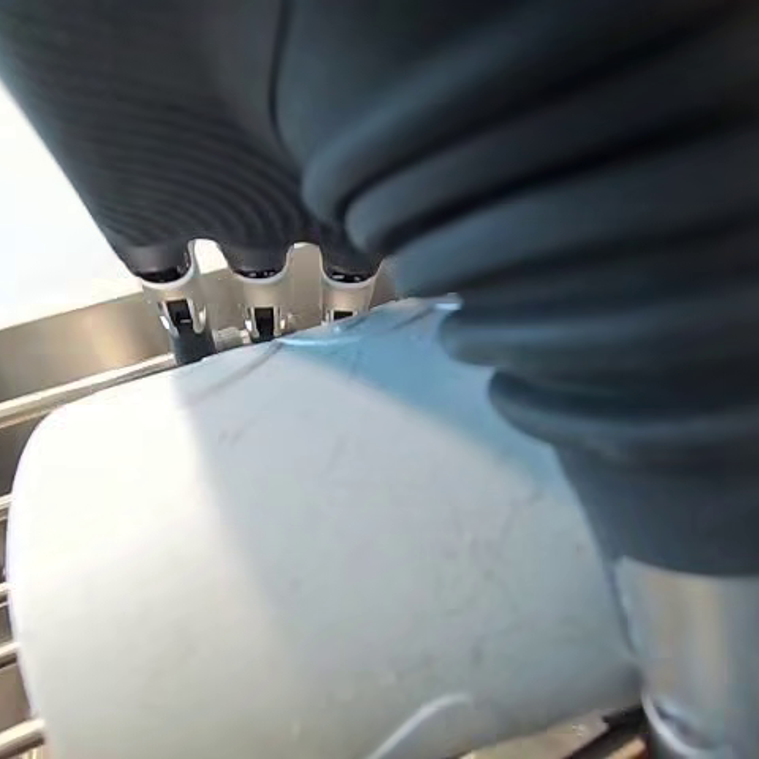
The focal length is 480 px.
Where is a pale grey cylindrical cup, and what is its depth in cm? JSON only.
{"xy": [321, 554], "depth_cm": 6.7}
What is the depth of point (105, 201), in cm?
8.2
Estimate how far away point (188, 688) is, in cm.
6.3
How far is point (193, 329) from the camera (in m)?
0.147
